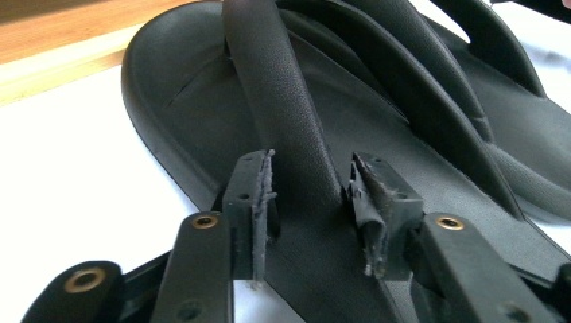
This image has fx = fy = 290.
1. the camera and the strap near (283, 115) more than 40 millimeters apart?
Yes
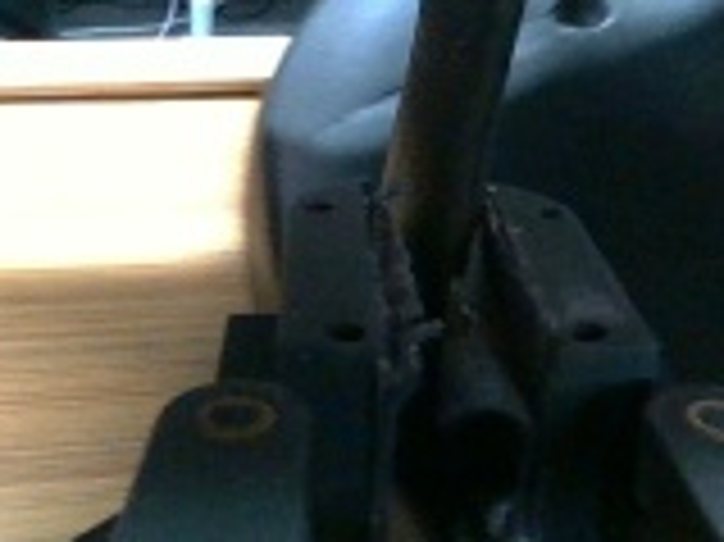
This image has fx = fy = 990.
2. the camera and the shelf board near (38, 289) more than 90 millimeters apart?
Yes
